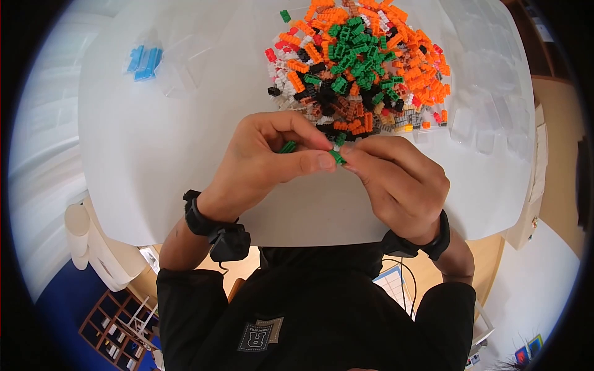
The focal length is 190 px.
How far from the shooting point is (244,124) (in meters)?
0.158

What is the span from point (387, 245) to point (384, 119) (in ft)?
0.506

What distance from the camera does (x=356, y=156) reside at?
0.143 m

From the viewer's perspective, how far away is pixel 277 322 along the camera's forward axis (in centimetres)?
21.5

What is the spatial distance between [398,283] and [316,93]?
60.98 inches

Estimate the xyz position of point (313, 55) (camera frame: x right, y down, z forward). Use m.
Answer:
(0.013, -0.119, 0.145)

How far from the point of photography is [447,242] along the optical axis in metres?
0.171

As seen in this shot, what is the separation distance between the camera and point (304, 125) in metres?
0.155

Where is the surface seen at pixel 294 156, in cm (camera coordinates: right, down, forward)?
(-0.5, -2.2, 15.3)

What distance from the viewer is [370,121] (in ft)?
0.602

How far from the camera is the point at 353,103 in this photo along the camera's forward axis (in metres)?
0.171

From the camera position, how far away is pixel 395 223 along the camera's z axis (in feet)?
0.501

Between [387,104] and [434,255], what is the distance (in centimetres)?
18.1

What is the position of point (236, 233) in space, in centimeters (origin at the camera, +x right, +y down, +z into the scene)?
(-6.7, 5.2, 18.7)

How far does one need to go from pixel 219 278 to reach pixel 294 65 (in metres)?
0.345

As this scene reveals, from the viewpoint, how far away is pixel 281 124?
158 mm
